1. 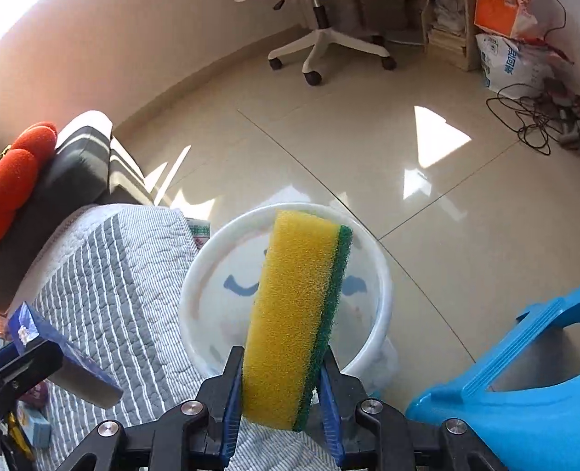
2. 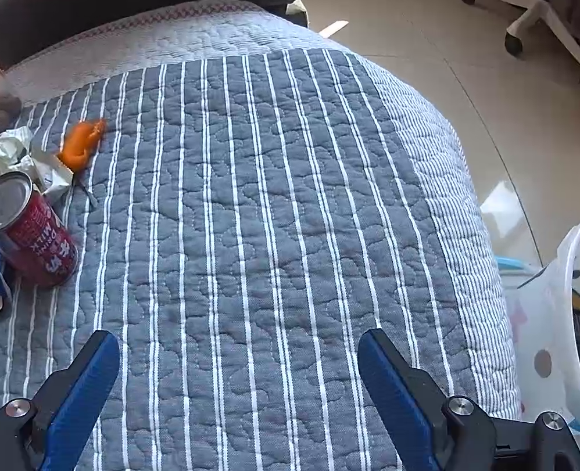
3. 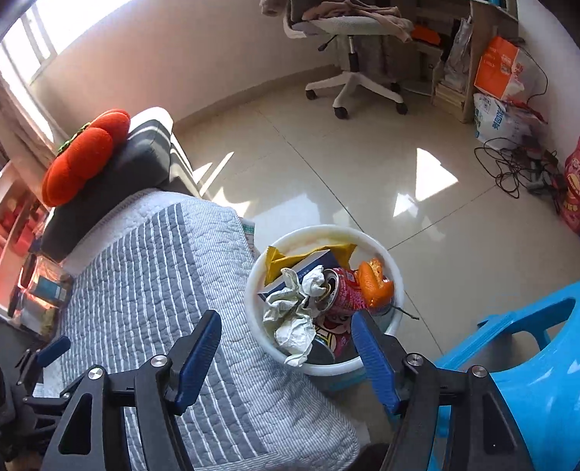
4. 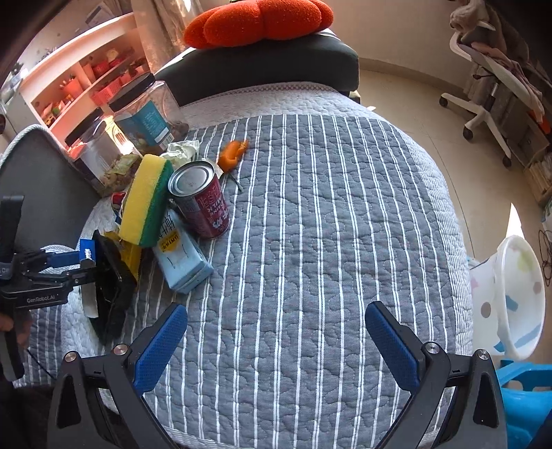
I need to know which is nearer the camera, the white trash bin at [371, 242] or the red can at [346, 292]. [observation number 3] The red can is closer to the camera.
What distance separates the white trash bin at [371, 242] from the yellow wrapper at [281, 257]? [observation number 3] It comes to 0.116 m.
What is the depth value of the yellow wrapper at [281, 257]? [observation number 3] 0.296 m from the camera.
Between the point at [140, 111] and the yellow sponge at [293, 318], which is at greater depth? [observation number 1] The point at [140, 111].
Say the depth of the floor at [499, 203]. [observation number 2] 0.604 m or so.
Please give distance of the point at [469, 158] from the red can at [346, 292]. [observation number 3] About 0.945 m.
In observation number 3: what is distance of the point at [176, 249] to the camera It's about 0.401 m away.
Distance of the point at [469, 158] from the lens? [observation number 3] About 0.746 m.
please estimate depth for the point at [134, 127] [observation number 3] Estimated at 0.643 m.
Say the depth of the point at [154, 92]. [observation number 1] Maybe 1.313 m.
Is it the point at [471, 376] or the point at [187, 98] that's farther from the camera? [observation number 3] The point at [187, 98], by depth.
